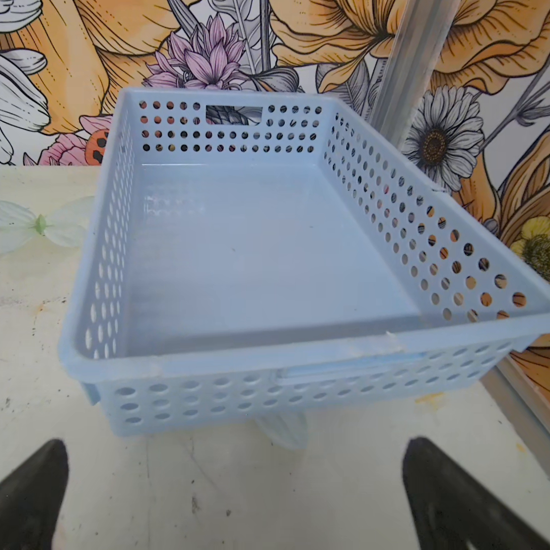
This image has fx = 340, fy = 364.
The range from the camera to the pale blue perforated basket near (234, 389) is 17.1 centimetres.
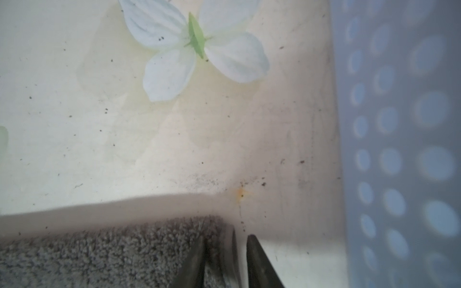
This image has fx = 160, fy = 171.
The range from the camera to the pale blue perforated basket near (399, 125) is 5.5 centimetres.
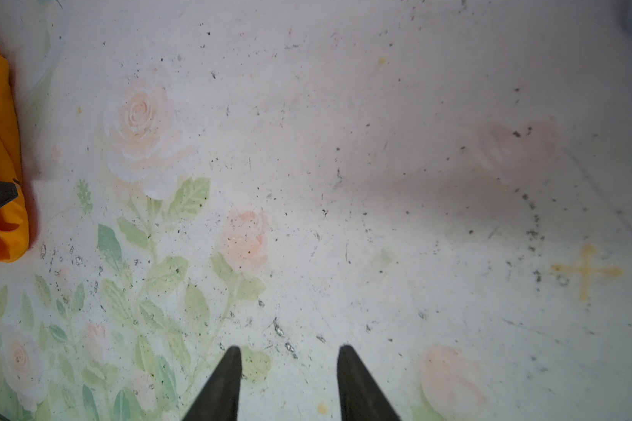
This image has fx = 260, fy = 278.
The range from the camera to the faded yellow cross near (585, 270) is 13.0 centimetres.
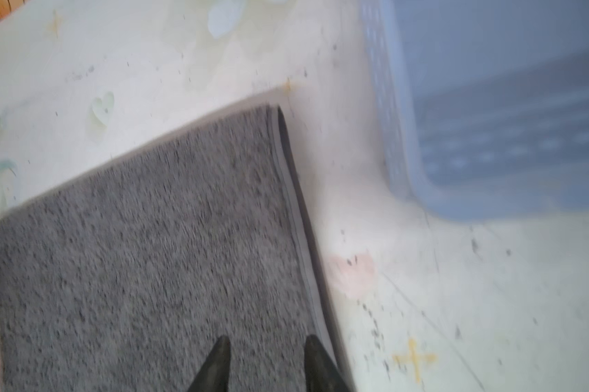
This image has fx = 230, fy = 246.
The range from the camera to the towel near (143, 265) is 22.0 centimetres.
